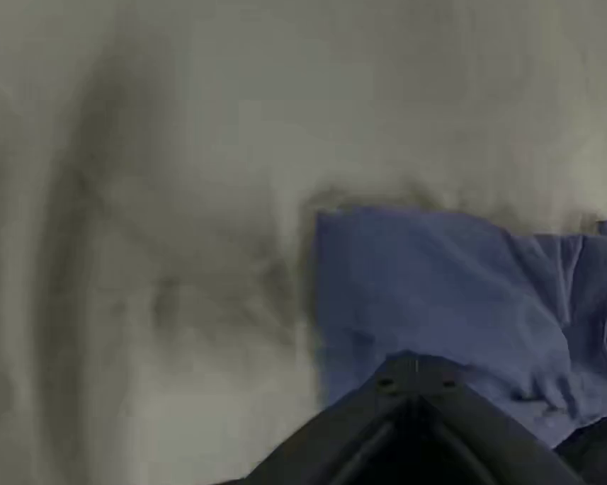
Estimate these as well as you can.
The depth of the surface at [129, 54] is 0.153 meters.
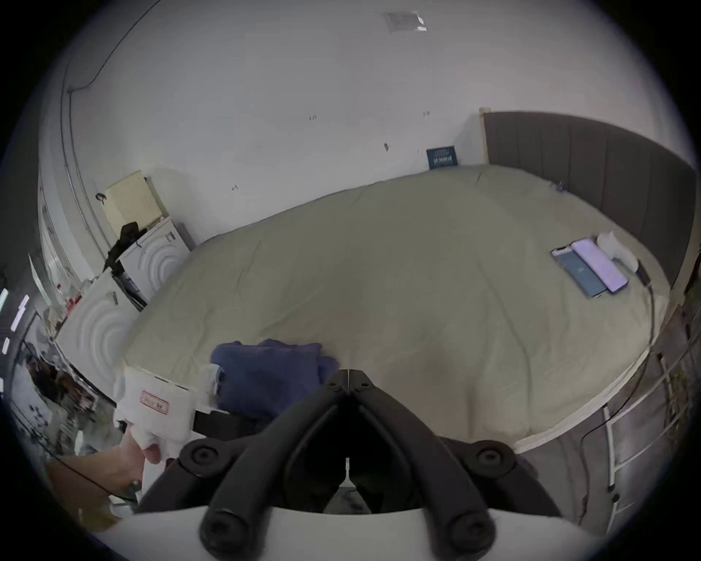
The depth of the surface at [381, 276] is 0.405 meters.
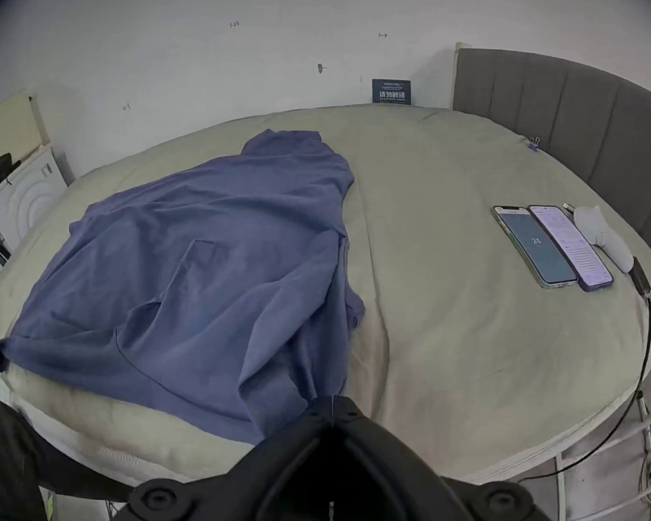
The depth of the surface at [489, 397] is 0.137 meters.
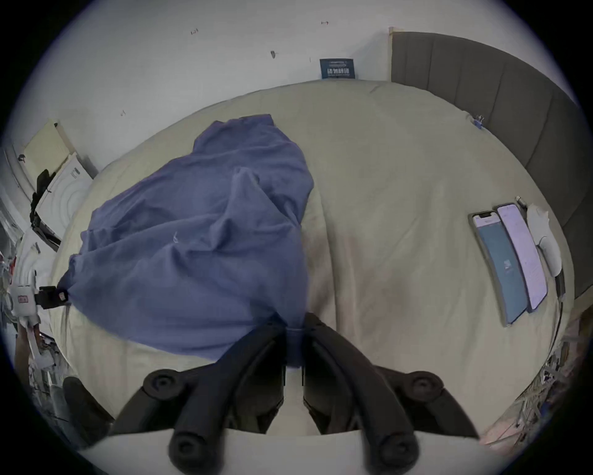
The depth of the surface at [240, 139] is 0.253 meters.
